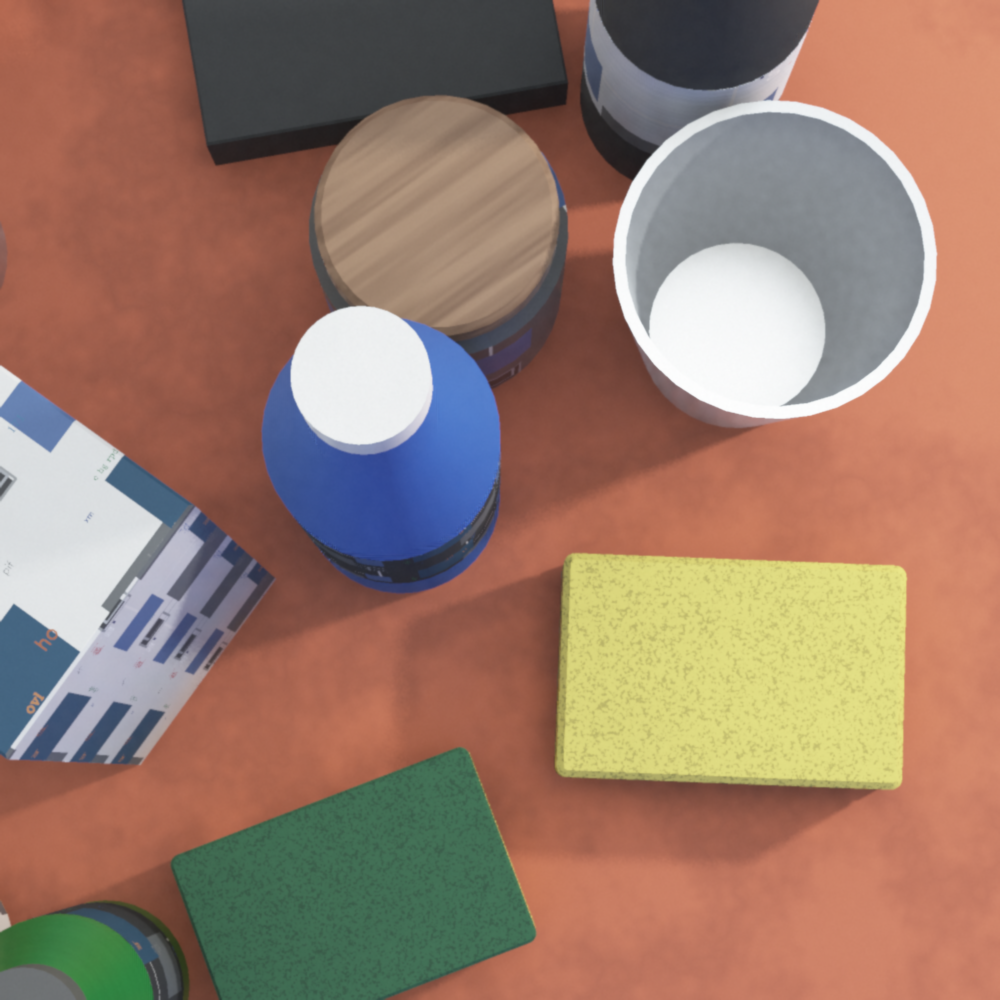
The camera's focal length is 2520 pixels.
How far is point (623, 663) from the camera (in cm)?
73.3
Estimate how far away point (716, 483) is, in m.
0.772
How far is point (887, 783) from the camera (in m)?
0.730
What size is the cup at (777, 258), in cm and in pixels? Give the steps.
Physical span ≈ 8.5 cm
Edges: (622, 307), (927, 211)
Apparent span = √((927 - 622)² + (307 - 211)²) = 320 px
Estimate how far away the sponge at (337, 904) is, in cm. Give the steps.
Physical span ≈ 9.1 cm
Edges: (203, 956), (502, 842)
Apparent span = √((502 - 203)² + (956 - 842)²) = 320 px
Distance = focal length × physical span / apparent span = 2520 × 9.1 / 320 = 71.7 cm
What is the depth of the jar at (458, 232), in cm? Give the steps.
Physical span ≈ 7.3 cm
Edges: (324, 168), (562, 282)
Apparent span = √((562 - 324)² + (282 - 168)²) = 264 px
Distance = focal length × physical span / apparent span = 2520 × 7.3 / 264 = 69.7 cm
